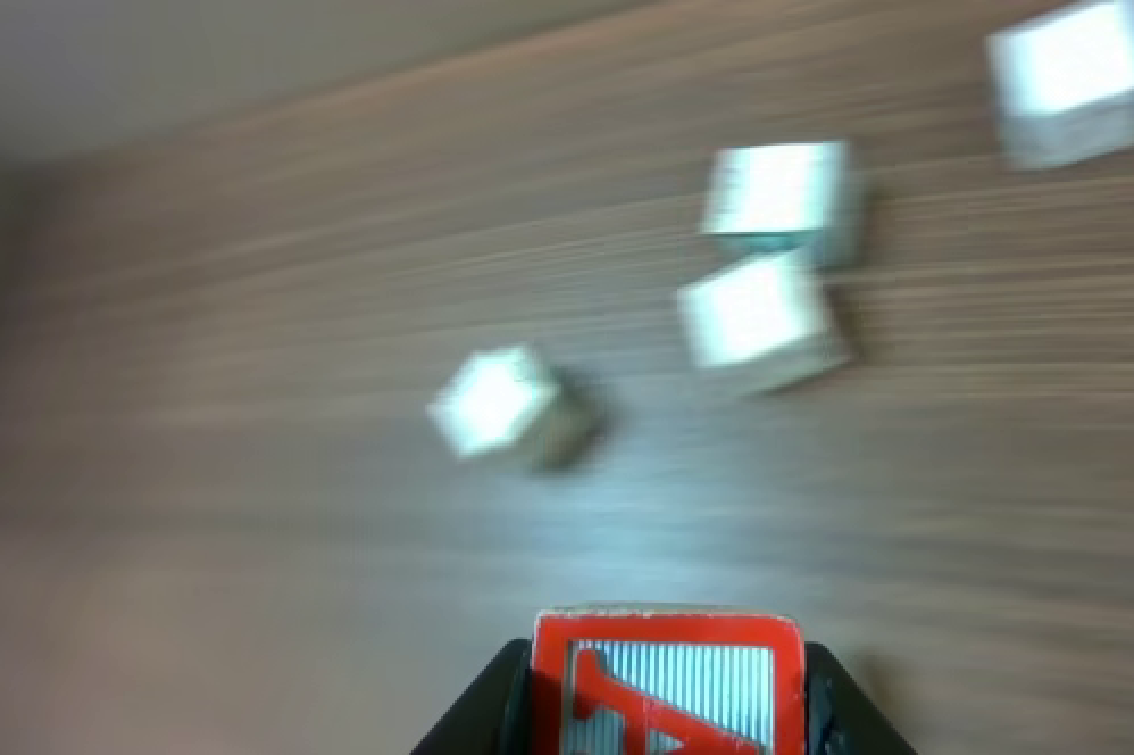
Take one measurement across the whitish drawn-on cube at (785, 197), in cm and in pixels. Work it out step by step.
True size: about 3.5 cm
Edge pixels: (778, 252), (792, 144)
Apparent size = sqrt((792 - 778)^2 + (252 - 144)^2) = 109 px
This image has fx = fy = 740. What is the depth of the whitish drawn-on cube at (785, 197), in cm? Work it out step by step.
Distance = focal length * true size / apparent size = 740 * 3.5 / 109 = 23.8 cm
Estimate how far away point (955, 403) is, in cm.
21.8
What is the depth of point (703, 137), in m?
0.286
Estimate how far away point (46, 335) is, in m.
0.488
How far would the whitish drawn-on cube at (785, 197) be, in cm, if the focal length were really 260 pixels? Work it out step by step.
Distance = focal length * true size / apparent size = 260 * 3.5 / 109 = 8.3 cm
